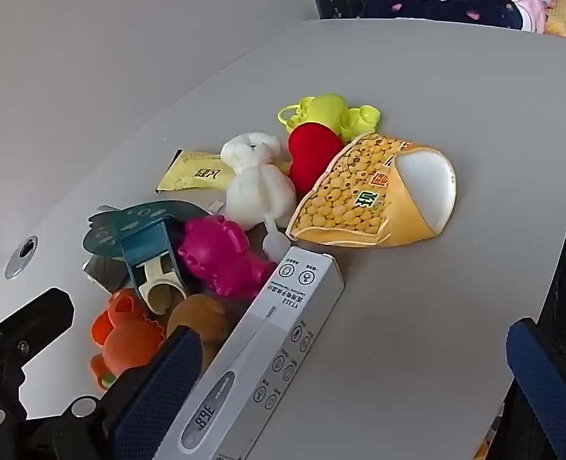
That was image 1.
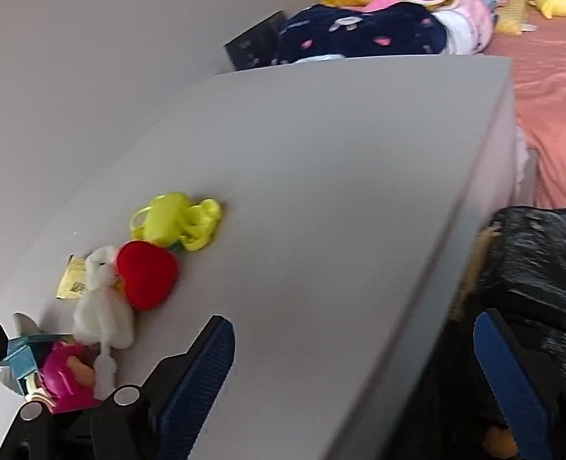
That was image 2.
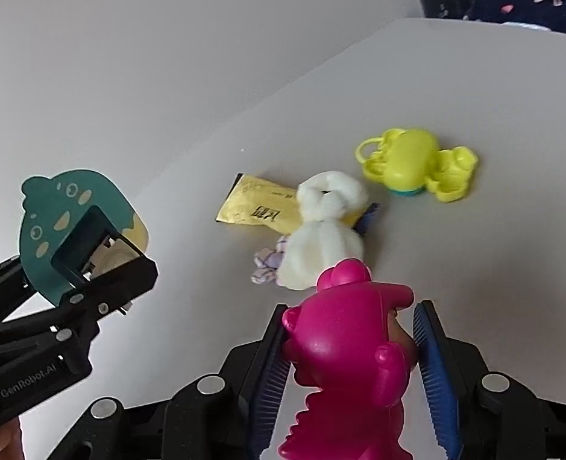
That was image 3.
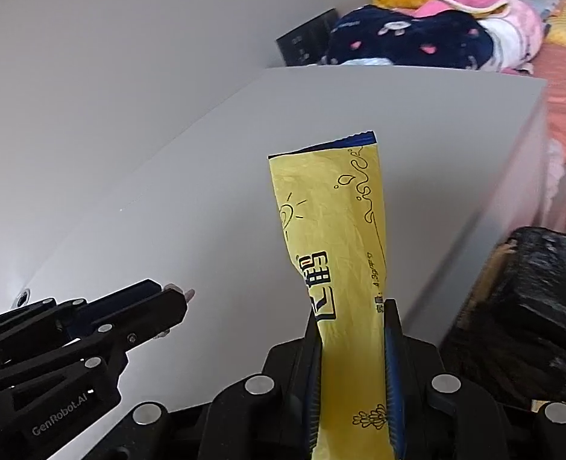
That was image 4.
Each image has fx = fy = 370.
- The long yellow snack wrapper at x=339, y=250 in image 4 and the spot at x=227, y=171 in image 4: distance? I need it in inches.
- Approximately 12.3 inches.
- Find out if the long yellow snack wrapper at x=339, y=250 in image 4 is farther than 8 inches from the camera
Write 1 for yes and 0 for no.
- 0
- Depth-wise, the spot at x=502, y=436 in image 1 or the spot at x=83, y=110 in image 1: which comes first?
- The closer one is the spot at x=502, y=436 in image 1.
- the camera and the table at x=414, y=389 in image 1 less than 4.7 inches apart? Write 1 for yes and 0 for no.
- 0
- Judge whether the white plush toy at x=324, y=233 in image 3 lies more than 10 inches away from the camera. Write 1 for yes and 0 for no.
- 0
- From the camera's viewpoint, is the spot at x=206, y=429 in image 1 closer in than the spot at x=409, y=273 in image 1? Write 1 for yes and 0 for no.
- 1
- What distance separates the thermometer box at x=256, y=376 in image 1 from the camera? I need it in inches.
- 6.1 inches.
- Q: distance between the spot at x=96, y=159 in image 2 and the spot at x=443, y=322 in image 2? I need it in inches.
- I get 20.1 inches.
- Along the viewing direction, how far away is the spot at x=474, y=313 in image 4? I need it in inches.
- The spot at x=474, y=313 in image 4 sits about 11.1 inches away.
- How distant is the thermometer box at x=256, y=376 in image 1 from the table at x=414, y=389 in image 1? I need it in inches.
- I get 2.8 inches.
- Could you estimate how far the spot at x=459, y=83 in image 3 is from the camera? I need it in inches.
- I'd estimate 12.2 inches.
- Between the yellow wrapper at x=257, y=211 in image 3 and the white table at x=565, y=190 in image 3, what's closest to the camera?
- The white table.
